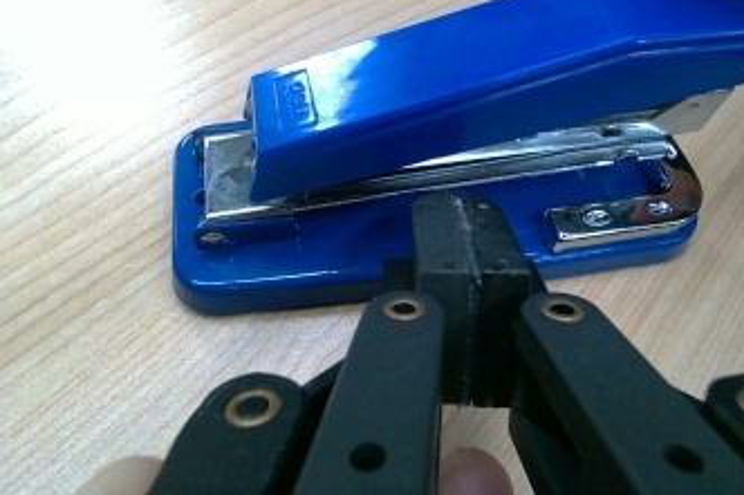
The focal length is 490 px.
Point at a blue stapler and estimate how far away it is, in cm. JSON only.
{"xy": [521, 101], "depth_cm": 9.0}
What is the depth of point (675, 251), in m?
0.128
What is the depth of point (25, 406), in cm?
9.5
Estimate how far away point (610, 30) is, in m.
0.088
